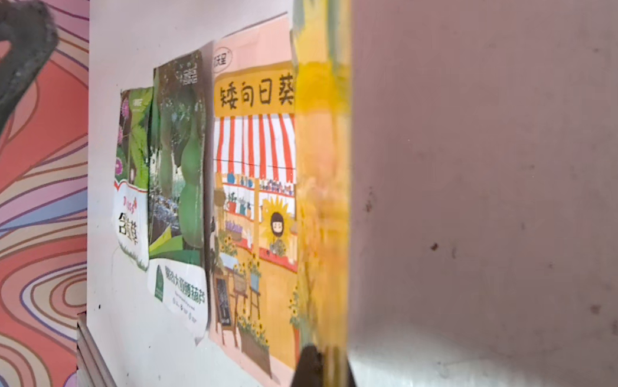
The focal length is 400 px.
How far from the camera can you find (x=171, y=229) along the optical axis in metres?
0.31

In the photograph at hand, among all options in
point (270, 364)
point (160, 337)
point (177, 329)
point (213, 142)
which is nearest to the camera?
point (270, 364)

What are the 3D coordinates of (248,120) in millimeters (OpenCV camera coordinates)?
(-33, -38, 214)

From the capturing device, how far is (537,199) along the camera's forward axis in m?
0.10

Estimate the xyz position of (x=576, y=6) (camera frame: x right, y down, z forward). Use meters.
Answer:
(0.067, -0.043, 0.091)

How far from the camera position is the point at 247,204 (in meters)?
0.22

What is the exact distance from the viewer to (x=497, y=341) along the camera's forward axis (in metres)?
0.12

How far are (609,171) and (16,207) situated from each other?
0.66 metres

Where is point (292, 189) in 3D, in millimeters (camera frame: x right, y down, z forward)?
(-8, -3, 190)

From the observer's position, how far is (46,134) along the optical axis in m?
0.56

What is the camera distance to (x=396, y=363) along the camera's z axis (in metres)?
0.15

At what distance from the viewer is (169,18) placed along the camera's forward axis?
0.30 m

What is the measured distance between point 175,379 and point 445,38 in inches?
11.92

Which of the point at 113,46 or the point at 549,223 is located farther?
the point at 113,46

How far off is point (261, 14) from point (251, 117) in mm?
51

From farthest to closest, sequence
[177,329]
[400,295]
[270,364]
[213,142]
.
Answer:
[177,329]
[213,142]
[270,364]
[400,295]

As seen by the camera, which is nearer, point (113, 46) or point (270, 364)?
point (270, 364)

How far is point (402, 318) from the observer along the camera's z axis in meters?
0.15

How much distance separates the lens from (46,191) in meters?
0.58

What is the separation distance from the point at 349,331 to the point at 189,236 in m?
0.15

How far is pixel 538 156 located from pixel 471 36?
38 millimetres

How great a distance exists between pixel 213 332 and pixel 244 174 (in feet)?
0.34
